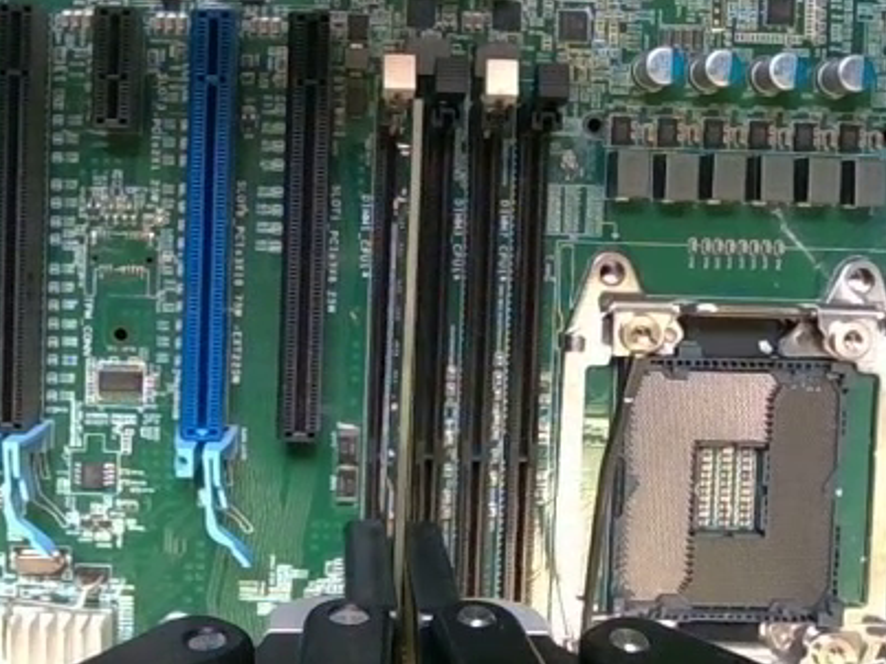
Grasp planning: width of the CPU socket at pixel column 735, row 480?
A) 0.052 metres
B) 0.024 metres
A)
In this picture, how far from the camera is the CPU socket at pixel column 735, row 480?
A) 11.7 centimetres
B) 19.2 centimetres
B)
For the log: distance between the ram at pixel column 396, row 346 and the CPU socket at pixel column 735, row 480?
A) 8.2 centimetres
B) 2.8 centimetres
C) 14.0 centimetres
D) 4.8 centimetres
A)
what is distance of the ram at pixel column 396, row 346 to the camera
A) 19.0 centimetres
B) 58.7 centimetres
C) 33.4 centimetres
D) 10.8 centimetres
A)
